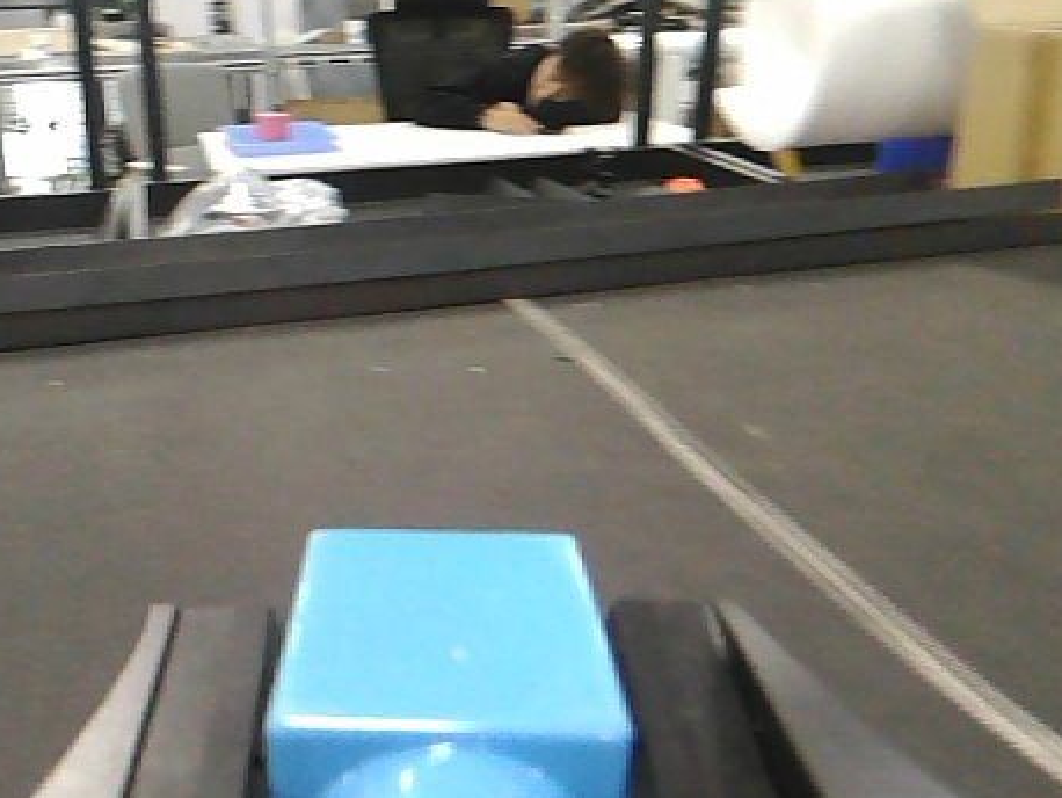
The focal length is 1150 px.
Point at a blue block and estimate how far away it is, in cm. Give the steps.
Pixel: (451, 736)
Opposite edges: (267, 750), (629, 750)
Size in the image = 629 - 267 = 362 px
Actual size ≈ 2.8 cm
Distance from the camera = focal length × actual size / size in the image = 1150 × 2.8 / 362 = 8.9 cm
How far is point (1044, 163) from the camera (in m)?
1.442
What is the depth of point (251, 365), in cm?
109.3
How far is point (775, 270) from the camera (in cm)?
132.0
